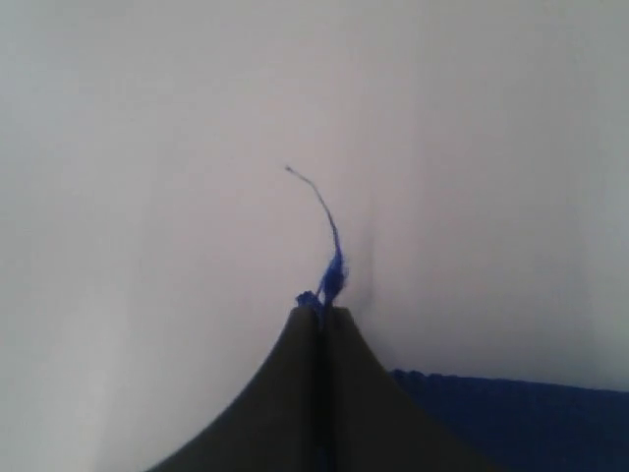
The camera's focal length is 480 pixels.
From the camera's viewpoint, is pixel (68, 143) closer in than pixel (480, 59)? Yes.
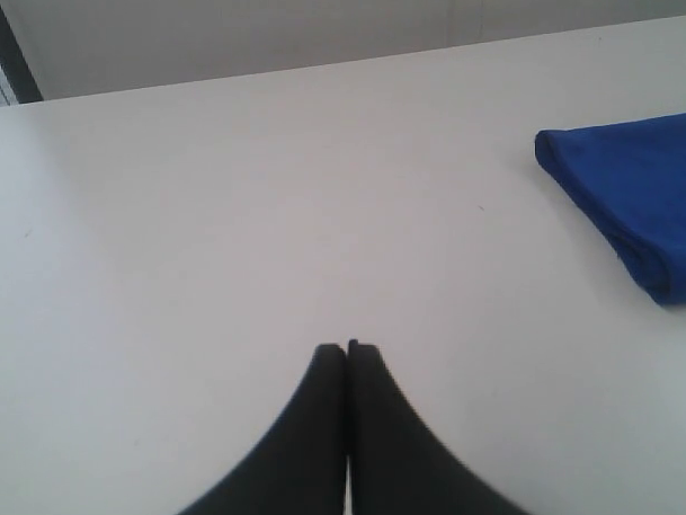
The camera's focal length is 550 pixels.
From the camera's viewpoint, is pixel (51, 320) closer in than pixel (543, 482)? No.
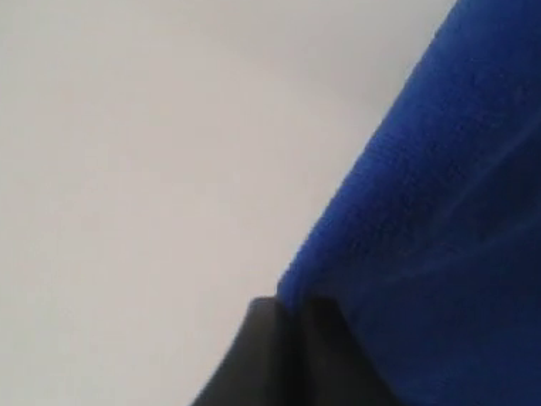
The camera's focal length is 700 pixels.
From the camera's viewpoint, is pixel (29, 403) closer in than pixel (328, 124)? No.
